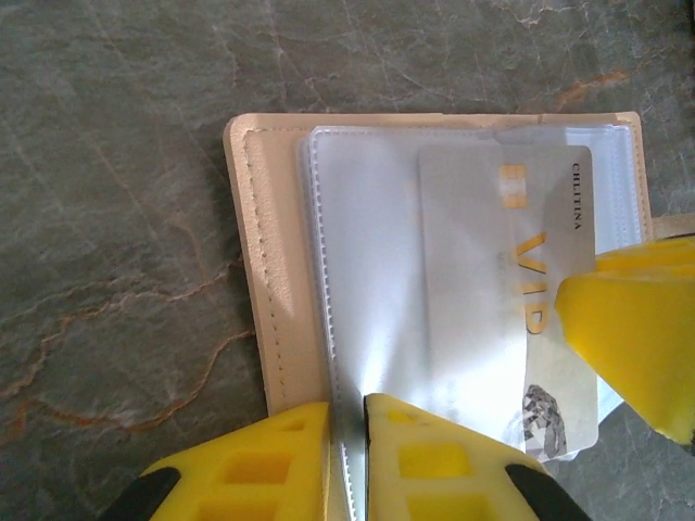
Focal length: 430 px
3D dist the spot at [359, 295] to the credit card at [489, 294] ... 3.8 cm
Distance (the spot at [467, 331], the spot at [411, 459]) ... 4.6 cm
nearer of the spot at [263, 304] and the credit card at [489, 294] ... The spot at [263, 304]
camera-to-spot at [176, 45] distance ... 8.6 cm
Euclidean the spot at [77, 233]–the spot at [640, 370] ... 11.7 cm
